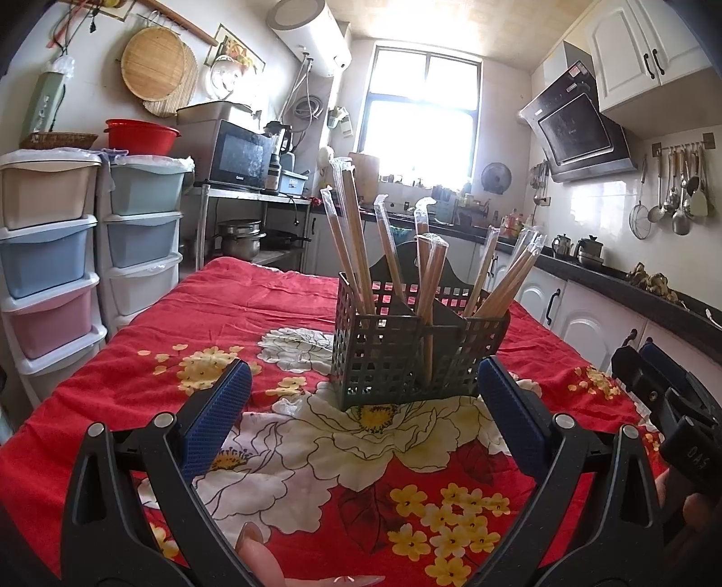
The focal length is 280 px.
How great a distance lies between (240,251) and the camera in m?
1.27

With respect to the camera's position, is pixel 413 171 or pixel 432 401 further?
pixel 413 171

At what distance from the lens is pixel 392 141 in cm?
237.0

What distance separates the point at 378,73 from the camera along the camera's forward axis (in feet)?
7.32

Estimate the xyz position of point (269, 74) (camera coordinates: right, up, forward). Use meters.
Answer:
(-0.645, 1.505, 1.463)

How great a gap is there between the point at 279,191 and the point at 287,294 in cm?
126.3

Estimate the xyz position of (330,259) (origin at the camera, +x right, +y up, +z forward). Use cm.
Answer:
(-22.3, 20.9, 206.6)

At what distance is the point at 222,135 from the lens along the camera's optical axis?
0.86 meters

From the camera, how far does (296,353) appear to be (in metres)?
0.32

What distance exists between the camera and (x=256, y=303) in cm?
45.0

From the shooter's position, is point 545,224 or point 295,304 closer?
point 295,304

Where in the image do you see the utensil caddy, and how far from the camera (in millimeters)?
(418, 349), 249 millimeters

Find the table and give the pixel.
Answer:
[113, 392]

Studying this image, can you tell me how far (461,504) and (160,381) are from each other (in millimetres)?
292

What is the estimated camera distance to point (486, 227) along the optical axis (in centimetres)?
218.4

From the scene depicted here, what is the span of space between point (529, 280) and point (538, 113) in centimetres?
124.6

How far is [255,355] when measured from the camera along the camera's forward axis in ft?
1.00

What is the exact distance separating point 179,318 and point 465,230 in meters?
2.16
